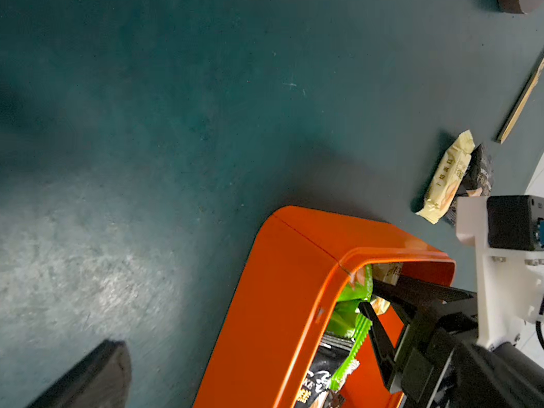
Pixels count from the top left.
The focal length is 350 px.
How far is the pale yellow packet at (445, 181) from where the fingertips are?
=> The pale yellow packet at (445, 181) is 280 millimetres away.
Distance from the jaw tips to the green packet at (347, 313) along the approach axis?
=> Still 119 millimetres.
Which side of the fingers is the green packet at (347, 313) on, and how far over?
=> Roughly 40 millimetres right for the green packet at (347, 313).
